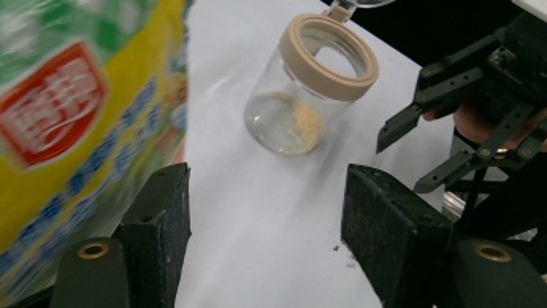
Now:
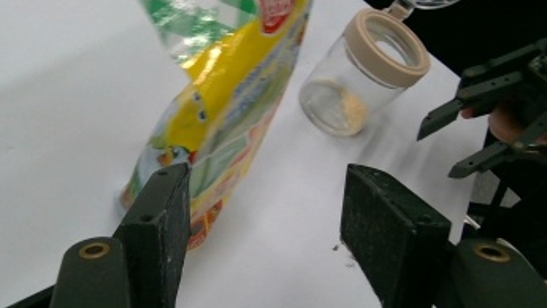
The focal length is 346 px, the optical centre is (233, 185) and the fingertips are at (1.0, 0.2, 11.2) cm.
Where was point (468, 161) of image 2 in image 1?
[432, 175]
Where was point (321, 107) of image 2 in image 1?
[269, 124]
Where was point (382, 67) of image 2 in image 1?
[323, 81]
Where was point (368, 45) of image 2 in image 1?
[304, 58]
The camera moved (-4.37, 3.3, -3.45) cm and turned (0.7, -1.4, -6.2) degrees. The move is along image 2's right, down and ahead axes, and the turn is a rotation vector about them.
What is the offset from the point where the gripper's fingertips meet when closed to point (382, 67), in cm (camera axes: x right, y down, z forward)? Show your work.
Same point in image 1: (323, 81)
Lens distortion: small
Corrected for the turn = (323, 81) rotated by (-0.7, 1.4, 6.2) degrees = (342, 96)
Shift in x = 342 - 382 = -40 px
Pixels from centre = 342 - 233 = 109 px
Depth = (focal length × move right - pixels from centre × move ahead) / shift = (346 × (-4.37) - 109 × (-3.45)) / (-40) = (-1512.02 - (-376.05)) / (-40) = -1135.97 / (-40) = 28.4 cm
Right of the camera ≈ 12.4 cm
Down from the camera ≈ -9.8 cm
From the fingertips = (right, down, depth) - fingertips = (12.4, -9.8, 28.4) - (1.0, 0.2, 11.2) = (11.4, -10.0, 17.2) cm
Between the fingers? no
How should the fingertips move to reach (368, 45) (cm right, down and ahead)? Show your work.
Same point in image 1: (304, 58)
Lens distortion: small
Corrected for the turn = (304, 58) rotated by (-0.7, 1.4, 6.2) degrees = (326, 71)
Shift in x = 326 - 368 = -42 px
Pixels from centre = 326 - 233 = 93 px
Depth = (focal length × move right - pixels from centre × move ahead) / shift = (346 × (-4.37) - 93 × (-3.45)) / (-42) = (-1512.02 - (-320.85)) / (-42) = -1191.17 / (-42) = 28.4 cm
Right of the camera ≈ 11.2 cm
Down from the camera ≈ -11.6 cm
From the fingertips = (right, down, depth) - fingertips = (11.2, -11.6, 28.4) - (1.0, 0.2, 11.2) = (10.2, -11.8, 17.2) cm
Between the fingers? no
